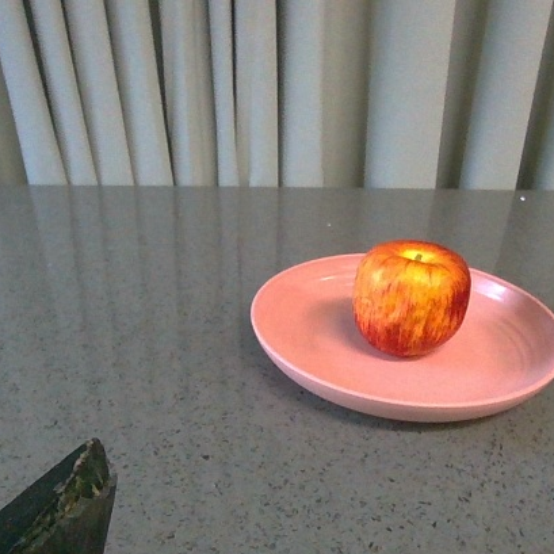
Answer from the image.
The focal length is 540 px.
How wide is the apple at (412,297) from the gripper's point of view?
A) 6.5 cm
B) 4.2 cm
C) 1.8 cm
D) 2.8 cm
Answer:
A
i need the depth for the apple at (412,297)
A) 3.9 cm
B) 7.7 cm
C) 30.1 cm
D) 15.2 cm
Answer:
C
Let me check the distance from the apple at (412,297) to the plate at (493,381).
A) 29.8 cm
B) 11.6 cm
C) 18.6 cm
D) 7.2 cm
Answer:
D
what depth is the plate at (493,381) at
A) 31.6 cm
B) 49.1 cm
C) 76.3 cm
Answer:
A
